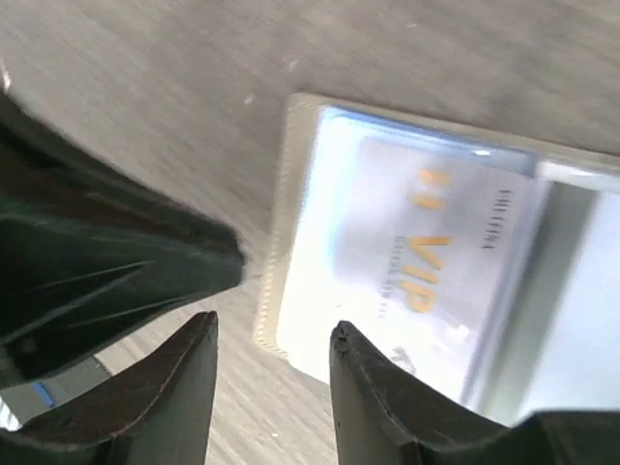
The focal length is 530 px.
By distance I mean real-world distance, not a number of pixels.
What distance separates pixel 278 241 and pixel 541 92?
4.10 inches

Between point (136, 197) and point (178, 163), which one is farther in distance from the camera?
point (178, 163)

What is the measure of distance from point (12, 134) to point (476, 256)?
0.13 m

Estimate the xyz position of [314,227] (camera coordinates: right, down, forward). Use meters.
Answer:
(0.001, -0.002, 0.194)

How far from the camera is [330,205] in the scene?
0.616 feet

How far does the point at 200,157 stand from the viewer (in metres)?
0.22

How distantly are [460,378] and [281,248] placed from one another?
82 mm

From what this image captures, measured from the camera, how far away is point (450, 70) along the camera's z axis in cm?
16.6

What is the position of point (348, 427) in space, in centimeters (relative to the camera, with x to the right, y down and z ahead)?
(0.8, 3.9, 10.4)

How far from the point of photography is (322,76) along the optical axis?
18.8 centimetres

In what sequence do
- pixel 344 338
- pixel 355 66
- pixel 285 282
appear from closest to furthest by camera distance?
pixel 344 338 → pixel 355 66 → pixel 285 282

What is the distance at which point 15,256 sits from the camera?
13.2 centimetres

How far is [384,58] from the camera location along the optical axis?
176 millimetres

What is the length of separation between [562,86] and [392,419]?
4.60 inches

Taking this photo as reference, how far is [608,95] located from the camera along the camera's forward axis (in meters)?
0.15

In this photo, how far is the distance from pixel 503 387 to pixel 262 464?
0.12m

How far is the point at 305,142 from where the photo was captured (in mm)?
196

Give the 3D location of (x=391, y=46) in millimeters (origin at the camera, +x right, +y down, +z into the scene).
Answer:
(26, -60, 175)

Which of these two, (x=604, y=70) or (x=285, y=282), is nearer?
(x=604, y=70)

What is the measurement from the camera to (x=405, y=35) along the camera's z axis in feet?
0.56

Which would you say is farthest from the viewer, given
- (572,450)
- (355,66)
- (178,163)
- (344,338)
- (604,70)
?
(178,163)

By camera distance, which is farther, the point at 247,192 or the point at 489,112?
the point at 247,192

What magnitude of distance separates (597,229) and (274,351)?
128 mm
